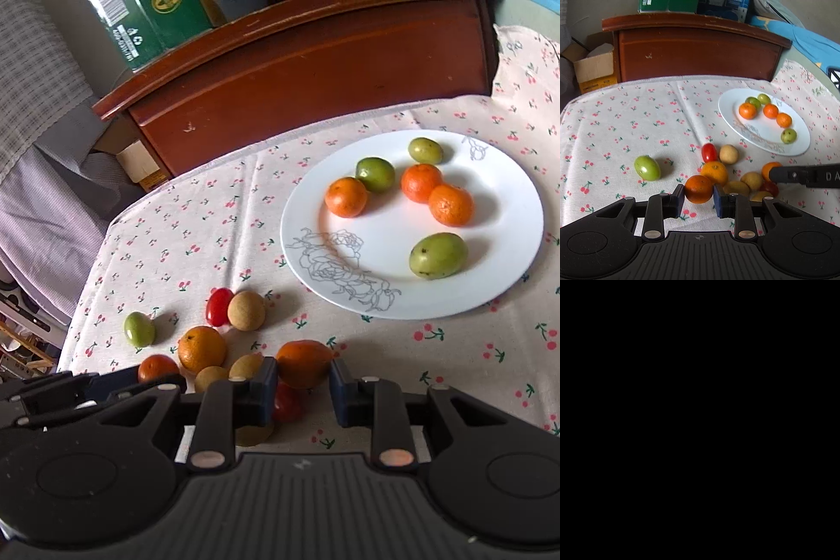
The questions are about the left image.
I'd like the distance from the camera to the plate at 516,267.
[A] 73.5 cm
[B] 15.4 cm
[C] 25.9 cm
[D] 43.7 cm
[B]
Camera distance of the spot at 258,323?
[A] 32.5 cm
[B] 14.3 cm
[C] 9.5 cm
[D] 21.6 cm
[D]
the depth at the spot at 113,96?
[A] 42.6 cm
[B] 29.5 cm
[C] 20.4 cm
[B]
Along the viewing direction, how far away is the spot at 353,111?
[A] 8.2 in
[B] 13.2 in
[B]
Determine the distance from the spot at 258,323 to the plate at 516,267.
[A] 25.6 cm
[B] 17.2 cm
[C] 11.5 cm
[B]
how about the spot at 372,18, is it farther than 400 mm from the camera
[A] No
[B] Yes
[A]
